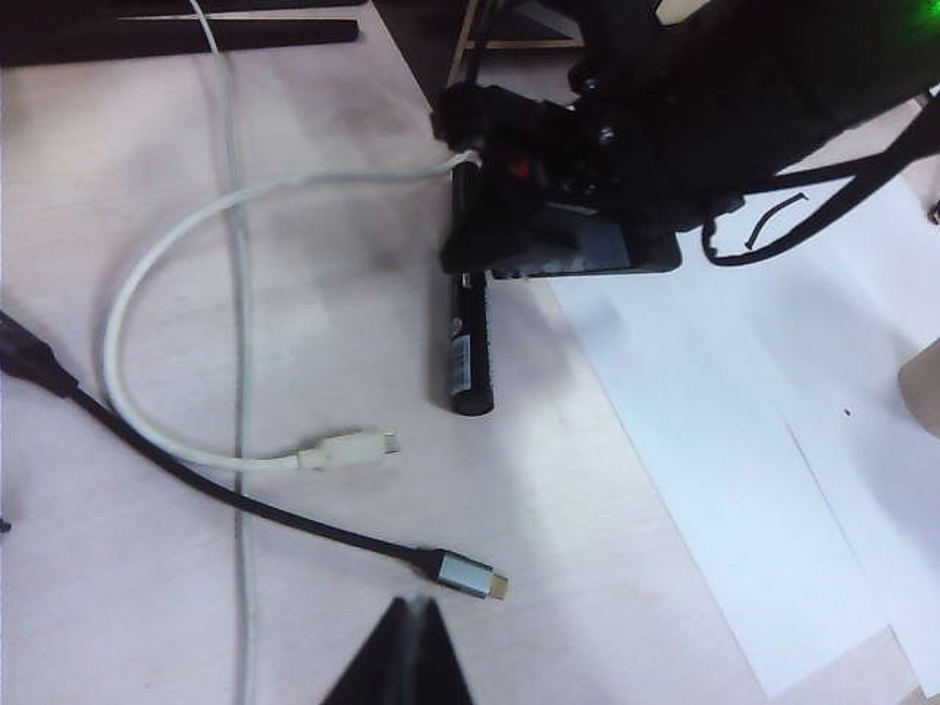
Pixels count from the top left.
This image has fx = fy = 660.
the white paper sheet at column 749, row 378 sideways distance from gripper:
right: 14.4 centimetres
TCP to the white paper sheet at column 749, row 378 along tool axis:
23.0 centimetres
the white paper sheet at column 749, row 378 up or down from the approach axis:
down
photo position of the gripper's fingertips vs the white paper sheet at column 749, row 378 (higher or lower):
lower
